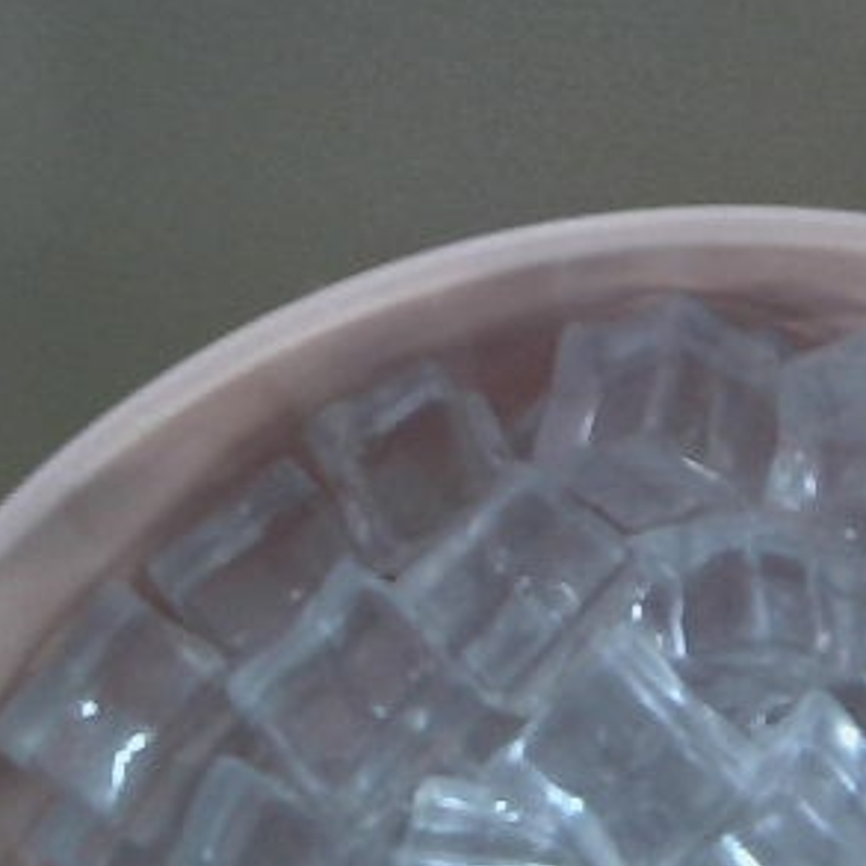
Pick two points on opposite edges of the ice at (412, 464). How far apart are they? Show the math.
Physical size ~ 2.3 cm
Edges: (341, 499), (499, 423)
Size in pixels = sqrt((499 - 341)**2 + (499 - 423)**2) = 175 px
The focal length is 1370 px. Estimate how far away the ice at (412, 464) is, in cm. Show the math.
Distance = focal length * physical size / size in pixels = 1370 * 2.3 / 175 = 18.0 cm
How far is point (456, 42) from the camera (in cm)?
22.7
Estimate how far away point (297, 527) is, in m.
0.179
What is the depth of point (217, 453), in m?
0.168
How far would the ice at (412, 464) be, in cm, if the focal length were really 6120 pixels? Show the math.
Distance = focal length * physical size / size in pixels = 6120 * 2.3 / 175 = 80.4 cm
